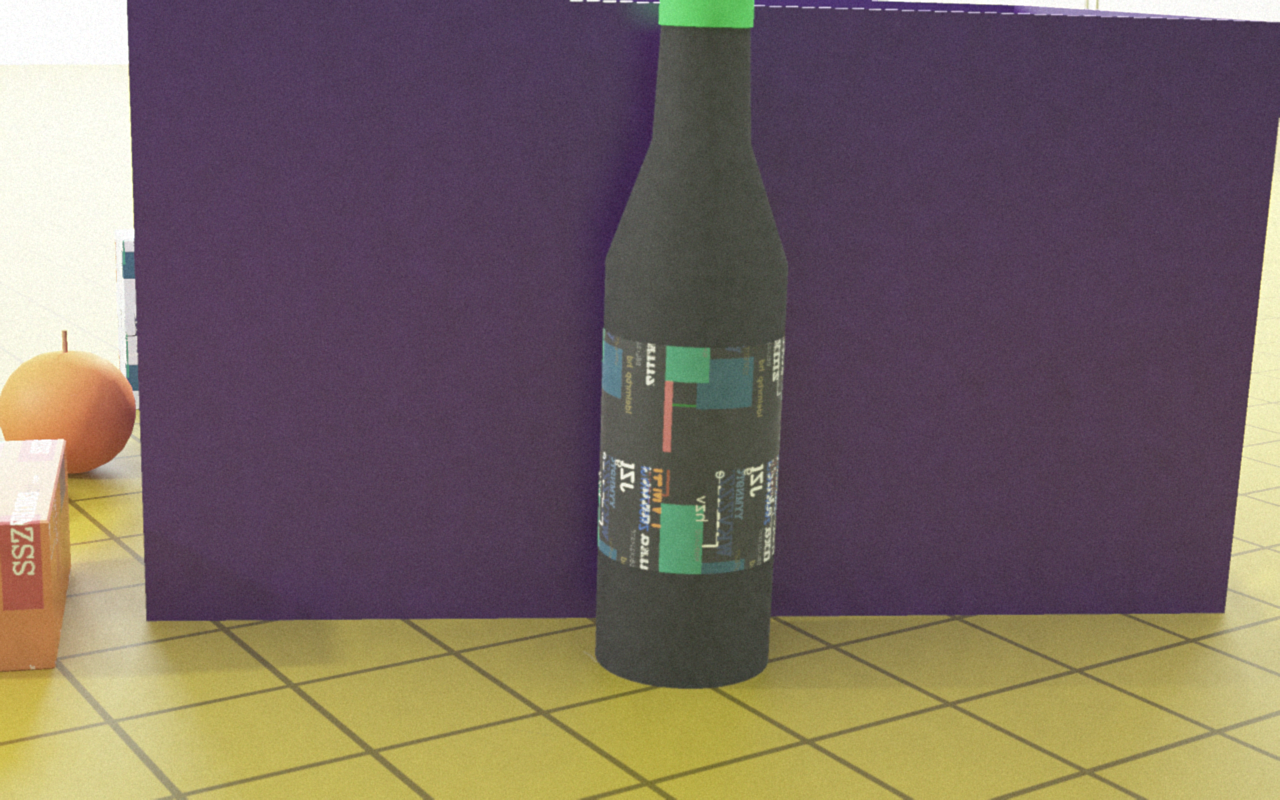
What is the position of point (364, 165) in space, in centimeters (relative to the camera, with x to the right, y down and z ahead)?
(-9.4, -8.0, 61.7)

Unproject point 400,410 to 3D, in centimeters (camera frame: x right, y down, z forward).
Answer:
(-8.4, 0.4, 63.8)

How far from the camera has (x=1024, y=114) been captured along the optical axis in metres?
0.637

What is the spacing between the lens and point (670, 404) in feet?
1.899

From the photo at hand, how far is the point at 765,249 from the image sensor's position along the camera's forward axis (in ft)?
1.900

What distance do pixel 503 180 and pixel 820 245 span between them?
114mm

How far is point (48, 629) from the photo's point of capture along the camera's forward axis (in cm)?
59.5

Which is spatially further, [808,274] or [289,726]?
[808,274]

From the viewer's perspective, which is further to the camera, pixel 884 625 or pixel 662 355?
pixel 884 625

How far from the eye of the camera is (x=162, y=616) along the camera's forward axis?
64.6 centimetres

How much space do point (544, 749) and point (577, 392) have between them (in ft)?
0.469

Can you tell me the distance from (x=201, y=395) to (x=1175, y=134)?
0.354 meters

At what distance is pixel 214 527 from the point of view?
640 millimetres

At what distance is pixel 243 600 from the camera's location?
2.125ft

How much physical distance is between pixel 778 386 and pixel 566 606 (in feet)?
0.412

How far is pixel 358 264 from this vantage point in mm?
624

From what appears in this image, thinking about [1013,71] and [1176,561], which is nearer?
[1013,71]
